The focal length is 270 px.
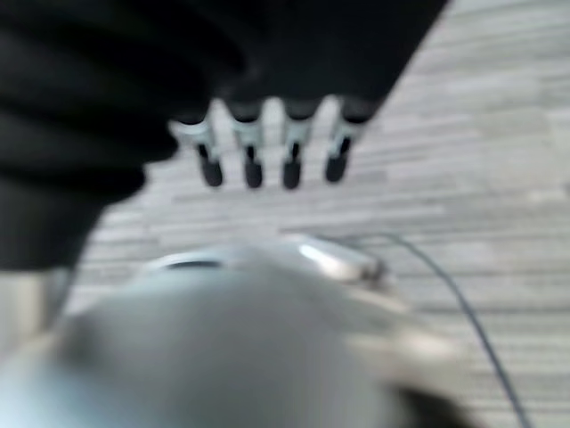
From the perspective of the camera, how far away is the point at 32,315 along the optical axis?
0.292 feet

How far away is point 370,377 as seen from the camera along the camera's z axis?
4.45 inches

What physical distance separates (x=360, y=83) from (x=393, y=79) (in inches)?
0.51

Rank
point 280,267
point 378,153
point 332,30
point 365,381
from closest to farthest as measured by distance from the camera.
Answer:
point 332,30, point 365,381, point 280,267, point 378,153

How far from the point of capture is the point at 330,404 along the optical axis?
98mm

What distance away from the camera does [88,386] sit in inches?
3.13

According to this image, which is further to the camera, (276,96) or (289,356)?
(289,356)

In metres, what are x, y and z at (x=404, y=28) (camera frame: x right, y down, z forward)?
(0.027, -0.042, 0.061)

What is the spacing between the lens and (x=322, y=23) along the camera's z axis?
6.0 cm

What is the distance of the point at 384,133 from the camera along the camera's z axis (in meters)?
0.567

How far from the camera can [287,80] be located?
0.073 metres

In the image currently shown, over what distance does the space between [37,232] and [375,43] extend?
0.095 meters

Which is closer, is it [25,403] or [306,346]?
[25,403]

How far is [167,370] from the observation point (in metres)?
0.089

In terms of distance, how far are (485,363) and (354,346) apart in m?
0.472

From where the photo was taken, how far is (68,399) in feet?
0.248

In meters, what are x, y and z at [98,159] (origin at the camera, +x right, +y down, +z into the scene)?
(-0.041, -0.013, 0.061)

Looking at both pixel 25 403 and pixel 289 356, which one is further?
pixel 289 356

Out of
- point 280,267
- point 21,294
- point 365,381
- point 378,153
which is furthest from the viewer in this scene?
point 378,153

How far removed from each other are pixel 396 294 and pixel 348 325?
413mm

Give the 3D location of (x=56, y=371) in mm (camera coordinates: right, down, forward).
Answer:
(-68, 46, 81)

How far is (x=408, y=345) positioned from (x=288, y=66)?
7.14 inches
